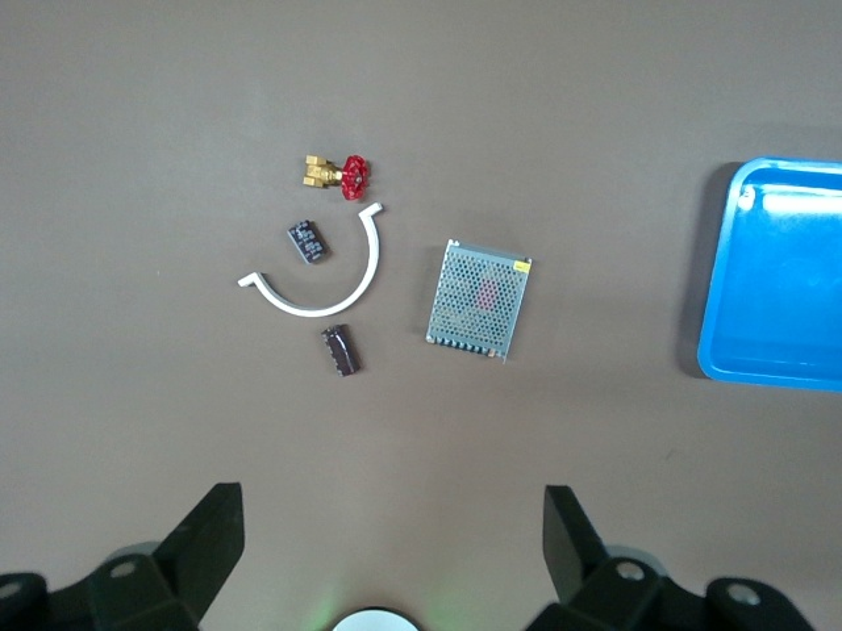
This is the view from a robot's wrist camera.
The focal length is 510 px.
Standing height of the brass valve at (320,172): 46mm
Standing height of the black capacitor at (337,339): 20mm
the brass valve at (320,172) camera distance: 595mm
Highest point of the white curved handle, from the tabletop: 25mm
